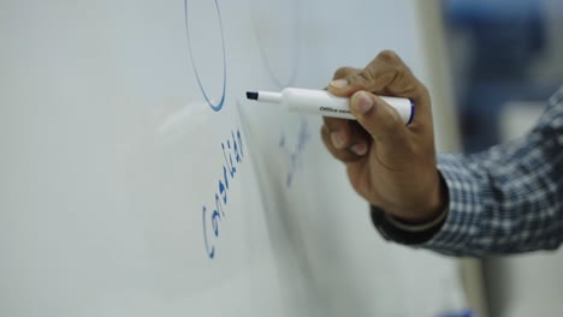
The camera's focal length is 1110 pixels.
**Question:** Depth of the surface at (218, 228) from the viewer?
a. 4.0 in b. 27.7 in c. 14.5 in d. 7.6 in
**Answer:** b.

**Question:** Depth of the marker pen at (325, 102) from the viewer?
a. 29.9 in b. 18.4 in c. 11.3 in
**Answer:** a.

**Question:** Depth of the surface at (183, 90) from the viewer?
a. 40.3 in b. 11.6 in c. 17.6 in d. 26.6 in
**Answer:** d.

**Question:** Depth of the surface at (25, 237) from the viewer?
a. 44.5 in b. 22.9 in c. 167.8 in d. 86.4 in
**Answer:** b.

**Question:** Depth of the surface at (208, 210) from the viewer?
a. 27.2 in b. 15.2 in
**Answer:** a.

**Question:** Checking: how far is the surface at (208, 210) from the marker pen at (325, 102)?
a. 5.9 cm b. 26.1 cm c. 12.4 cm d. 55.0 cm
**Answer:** c.

